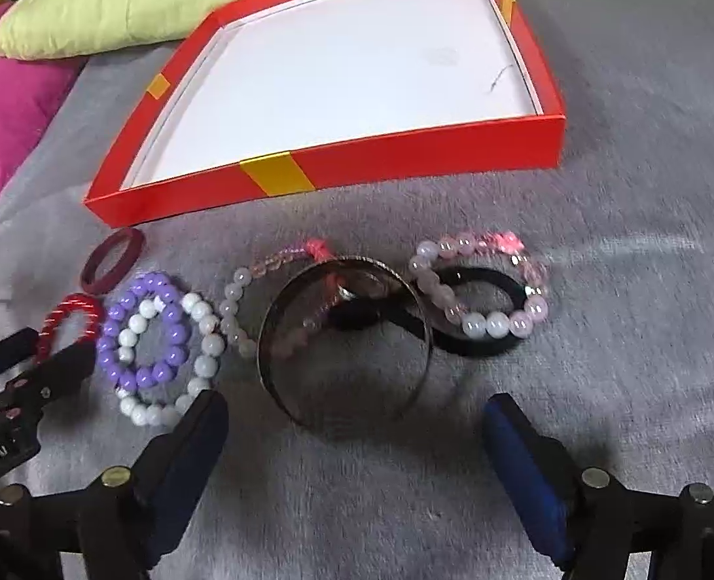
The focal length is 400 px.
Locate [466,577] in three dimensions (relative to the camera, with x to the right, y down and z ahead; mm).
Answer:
(35, 91, 101)

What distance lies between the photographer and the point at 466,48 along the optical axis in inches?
8.06

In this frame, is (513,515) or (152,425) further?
(152,425)

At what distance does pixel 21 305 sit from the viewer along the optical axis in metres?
0.206

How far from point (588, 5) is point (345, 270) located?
0.990 ft

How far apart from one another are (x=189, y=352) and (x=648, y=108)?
26.8 cm

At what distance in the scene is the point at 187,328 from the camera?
0.162m

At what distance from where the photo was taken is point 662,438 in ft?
0.331

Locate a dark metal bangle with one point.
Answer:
[345, 349]

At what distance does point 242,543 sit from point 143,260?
5.76 inches

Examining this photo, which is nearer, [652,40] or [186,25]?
[652,40]

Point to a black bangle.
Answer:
(476, 348)

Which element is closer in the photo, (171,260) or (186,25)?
(171,260)

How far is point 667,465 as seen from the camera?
0.316 feet

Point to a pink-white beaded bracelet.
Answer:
(483,283)

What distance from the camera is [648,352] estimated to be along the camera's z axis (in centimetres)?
11.5

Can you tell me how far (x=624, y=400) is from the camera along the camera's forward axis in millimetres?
111

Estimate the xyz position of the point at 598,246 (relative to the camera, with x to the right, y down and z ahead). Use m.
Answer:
(0.095, -0.017, 0.137)

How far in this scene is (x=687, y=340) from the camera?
11.1 cm

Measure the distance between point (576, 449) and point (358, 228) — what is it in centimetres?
11.8
